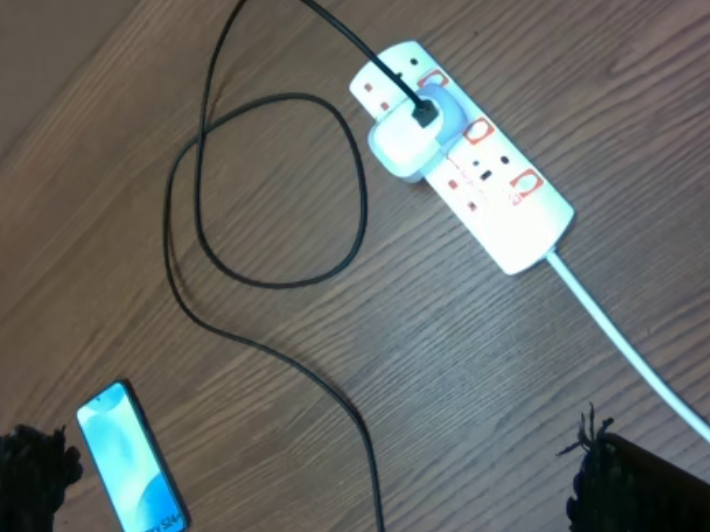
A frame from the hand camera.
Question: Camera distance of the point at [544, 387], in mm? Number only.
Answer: 407

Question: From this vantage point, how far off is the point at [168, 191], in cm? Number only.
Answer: 52.9

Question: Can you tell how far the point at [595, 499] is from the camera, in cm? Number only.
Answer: 9.4

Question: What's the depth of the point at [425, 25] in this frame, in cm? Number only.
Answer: 45.2

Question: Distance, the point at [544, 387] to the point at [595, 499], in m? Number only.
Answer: 0.332

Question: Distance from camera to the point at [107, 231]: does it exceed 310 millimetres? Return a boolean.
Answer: True

